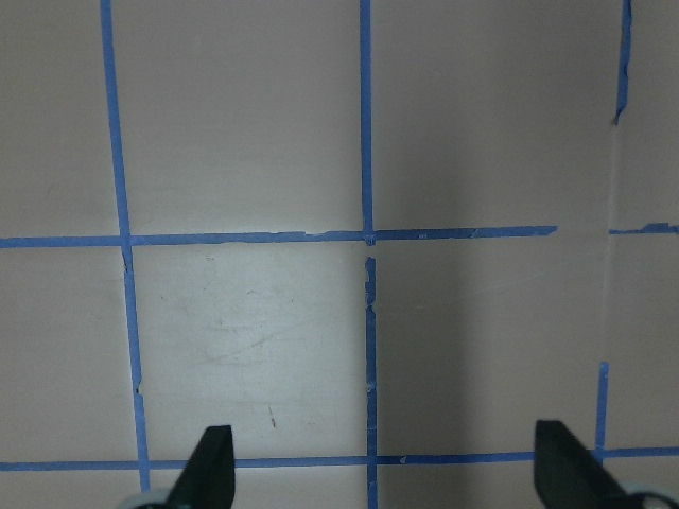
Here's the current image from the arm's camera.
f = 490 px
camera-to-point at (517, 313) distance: 499 millimeters.
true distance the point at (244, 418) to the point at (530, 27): 476 millimeters.
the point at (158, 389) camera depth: 508 millimeters.
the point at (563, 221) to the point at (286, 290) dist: 283 millimeters.
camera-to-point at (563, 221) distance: 485 millimeters.
